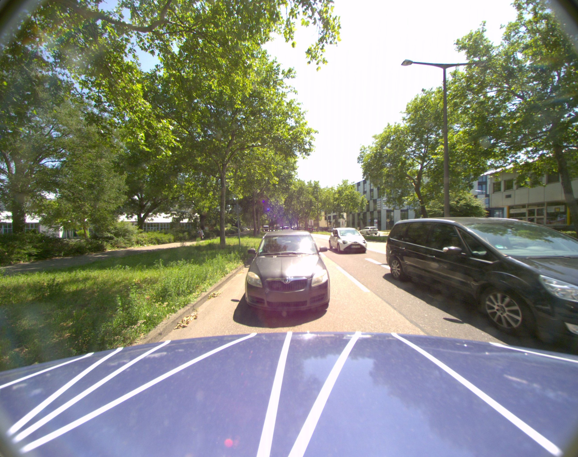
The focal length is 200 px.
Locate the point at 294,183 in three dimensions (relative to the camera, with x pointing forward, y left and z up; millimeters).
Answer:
(34606, -675, 7960)

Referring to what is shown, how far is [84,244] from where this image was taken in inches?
513

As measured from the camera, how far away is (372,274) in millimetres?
6993

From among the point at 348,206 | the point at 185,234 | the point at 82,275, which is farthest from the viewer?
the point at 348,206

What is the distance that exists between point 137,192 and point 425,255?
107 ft

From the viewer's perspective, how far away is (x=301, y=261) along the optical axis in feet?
13.9

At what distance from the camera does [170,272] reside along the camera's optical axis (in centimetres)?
704

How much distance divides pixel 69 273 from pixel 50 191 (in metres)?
6.03

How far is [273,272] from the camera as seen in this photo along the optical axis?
12.8ft

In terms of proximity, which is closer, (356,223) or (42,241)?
(42,241)

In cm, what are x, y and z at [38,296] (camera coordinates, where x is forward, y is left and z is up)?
(477, 590, -153)

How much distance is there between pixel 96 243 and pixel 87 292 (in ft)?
36.3

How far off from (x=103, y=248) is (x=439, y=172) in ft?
89.8

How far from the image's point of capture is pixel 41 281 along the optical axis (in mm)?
5724

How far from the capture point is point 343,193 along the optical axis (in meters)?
58.7

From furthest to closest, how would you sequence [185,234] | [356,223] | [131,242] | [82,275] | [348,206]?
[356,223], [348,206], [185,234], [131,242], [82,275]

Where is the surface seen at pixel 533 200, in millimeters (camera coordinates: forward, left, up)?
(23741, -28427, 3531)

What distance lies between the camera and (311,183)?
186 ft

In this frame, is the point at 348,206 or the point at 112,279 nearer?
the point at 112,279

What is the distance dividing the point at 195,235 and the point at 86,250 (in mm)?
13668

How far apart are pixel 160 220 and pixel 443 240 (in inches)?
2475

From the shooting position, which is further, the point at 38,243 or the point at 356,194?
the point at 356,194

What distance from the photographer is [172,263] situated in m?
7.93
